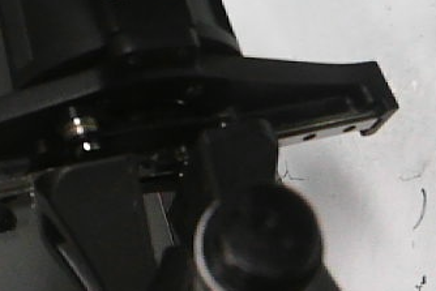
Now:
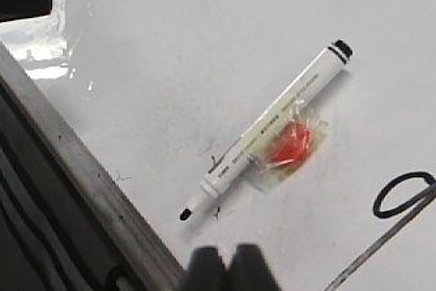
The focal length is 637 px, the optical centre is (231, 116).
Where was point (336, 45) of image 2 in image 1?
out of view
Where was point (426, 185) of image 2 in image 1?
out of view
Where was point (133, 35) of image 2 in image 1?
out of view
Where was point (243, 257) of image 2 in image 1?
on the gripper
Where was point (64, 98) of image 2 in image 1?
hidden
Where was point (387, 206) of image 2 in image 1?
out of view
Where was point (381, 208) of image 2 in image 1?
out of view
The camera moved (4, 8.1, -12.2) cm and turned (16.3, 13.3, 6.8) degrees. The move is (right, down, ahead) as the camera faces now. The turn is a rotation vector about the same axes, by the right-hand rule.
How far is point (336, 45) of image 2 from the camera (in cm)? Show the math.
In image 1: out of view, so can't triangulate
Estimated depth ≈ 38.1 cm
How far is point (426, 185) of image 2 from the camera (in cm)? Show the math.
In image 1: out of view, so can't triangulate
Estimated depth ≈ 32.0 cm
